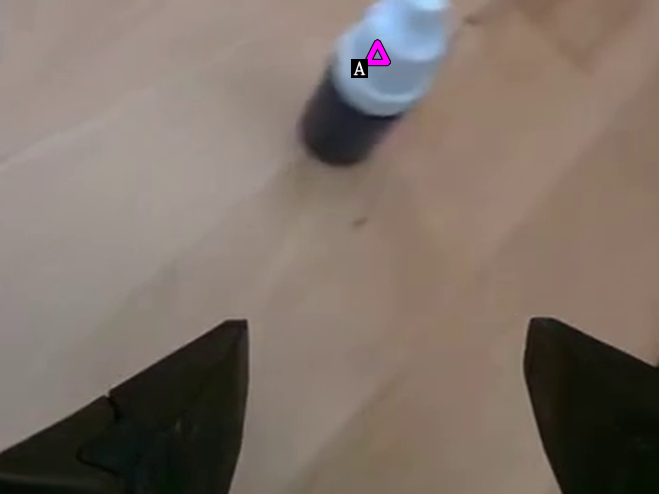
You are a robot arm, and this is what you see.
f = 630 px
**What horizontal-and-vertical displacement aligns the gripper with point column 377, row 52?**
Shift 1 mm right and 49 mm up.

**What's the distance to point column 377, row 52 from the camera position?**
Somewhere near 108 mm.

